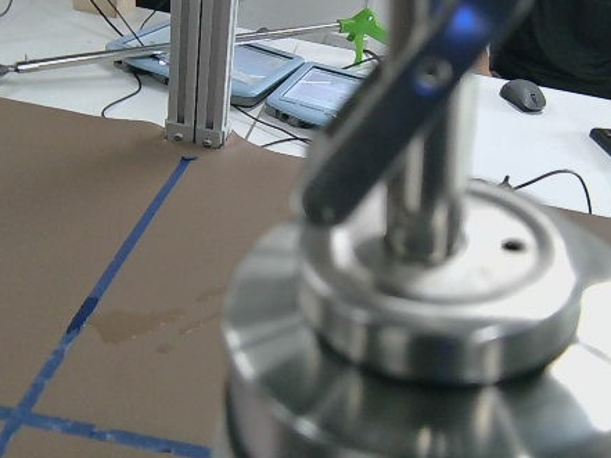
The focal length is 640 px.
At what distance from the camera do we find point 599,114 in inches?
49.59

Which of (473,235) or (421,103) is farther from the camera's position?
(473,235)

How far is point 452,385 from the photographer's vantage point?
0.115 meters

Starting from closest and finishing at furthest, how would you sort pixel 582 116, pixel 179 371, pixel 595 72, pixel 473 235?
pixel 473 235 → pixel 179 371 → pixel 582 116 → pixel 595 72

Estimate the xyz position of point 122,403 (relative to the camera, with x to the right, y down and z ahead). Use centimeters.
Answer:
(-12.1, 11.6, 44.2)

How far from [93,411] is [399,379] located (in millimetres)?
364

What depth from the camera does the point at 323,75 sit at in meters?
1.149

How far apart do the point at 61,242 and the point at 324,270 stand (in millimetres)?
492

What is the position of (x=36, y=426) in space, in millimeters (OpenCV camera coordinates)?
(-168, 124, 421)

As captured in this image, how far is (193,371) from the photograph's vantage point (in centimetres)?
47.1

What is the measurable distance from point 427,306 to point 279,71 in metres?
1.066

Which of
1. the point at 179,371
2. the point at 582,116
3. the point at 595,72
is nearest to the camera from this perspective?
the point at 179,371

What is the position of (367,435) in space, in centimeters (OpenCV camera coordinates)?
(1.1, 3.6, 11.2)

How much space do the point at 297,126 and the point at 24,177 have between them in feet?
1.557

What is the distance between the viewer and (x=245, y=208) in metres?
0.648

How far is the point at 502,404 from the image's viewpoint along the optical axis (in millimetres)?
114

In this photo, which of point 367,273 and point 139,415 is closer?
point 367,273

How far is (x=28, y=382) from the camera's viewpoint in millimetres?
447

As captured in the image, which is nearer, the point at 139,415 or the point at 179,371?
the point at 139,415

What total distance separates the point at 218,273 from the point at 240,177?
161 millimetres

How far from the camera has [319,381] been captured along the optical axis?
0.120 meters

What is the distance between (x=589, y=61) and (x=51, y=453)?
1.626 metres

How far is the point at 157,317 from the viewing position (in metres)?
0.510
